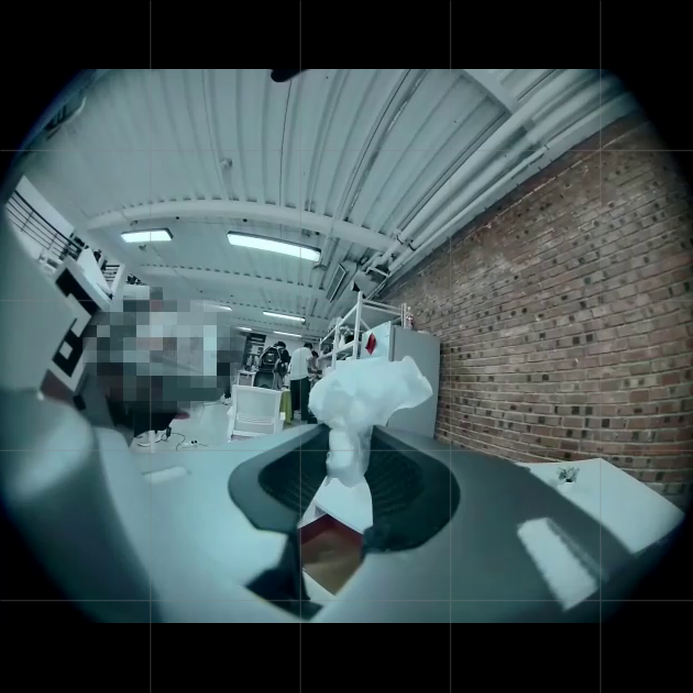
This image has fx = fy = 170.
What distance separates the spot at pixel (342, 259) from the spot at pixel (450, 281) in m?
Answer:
1.67m.
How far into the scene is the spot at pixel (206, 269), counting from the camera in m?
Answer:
2.76m.
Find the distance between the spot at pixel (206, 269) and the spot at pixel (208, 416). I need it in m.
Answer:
2.96m.
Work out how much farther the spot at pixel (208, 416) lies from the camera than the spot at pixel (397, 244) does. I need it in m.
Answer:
0.73m.
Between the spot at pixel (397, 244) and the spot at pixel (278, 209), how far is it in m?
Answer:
1.33m.
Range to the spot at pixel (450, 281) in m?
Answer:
1.27m.
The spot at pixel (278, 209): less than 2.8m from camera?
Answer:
Yes.
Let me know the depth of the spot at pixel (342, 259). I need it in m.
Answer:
2.39m.
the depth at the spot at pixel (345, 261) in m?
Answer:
2.25m.
